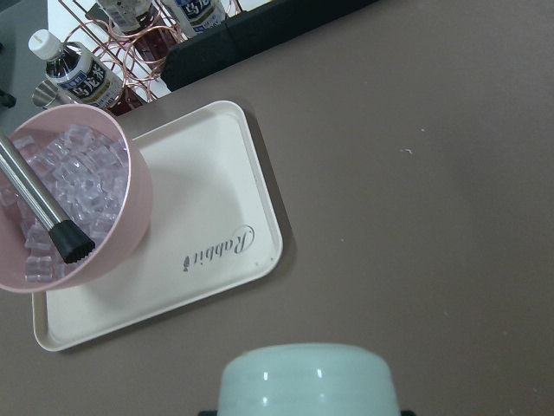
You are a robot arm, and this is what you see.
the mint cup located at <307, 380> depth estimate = 12.9cm.
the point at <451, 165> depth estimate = 38.7cm.
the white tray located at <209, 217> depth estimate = 44.9cm.
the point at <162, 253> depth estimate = 45.3cm.
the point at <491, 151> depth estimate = 38.0cm.
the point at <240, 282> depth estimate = 40.6cm.
